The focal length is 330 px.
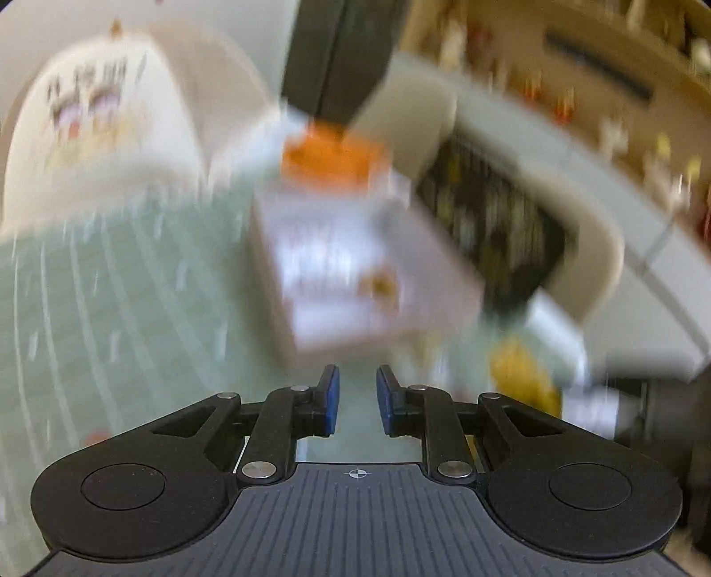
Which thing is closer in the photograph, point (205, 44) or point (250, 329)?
point (250, 329)

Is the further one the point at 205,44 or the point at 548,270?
the point at 205,44

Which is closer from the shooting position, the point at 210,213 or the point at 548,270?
the point at 548,270

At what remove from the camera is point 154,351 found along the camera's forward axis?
0.26m

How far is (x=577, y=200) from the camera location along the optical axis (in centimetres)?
58.3

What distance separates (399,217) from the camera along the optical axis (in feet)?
1.34

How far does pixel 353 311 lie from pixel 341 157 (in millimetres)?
237

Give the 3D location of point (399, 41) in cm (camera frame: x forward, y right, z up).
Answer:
(112.1, 18.3, 108.7)

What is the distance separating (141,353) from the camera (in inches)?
9.91

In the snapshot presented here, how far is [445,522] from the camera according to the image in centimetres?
4.6

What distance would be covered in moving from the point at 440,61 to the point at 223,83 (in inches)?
38.28

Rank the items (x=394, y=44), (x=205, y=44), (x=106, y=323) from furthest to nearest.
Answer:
1. (x=394, y=44)
2. (x=205, y=44)
3. (x=106, y=323)

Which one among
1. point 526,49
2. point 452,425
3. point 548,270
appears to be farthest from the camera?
point 526,49

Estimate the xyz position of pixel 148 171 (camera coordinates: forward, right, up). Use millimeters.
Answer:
(384, -299, 174)

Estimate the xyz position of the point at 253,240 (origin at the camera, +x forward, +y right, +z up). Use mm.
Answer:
(363, -119, 59)

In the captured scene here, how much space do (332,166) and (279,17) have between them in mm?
1792

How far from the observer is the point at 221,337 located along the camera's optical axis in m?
0.29

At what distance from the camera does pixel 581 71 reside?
32.54 inches

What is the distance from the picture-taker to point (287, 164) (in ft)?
1.54

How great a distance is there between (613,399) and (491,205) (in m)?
0.26

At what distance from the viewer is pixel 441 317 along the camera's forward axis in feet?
1.06

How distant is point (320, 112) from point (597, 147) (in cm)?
144.6
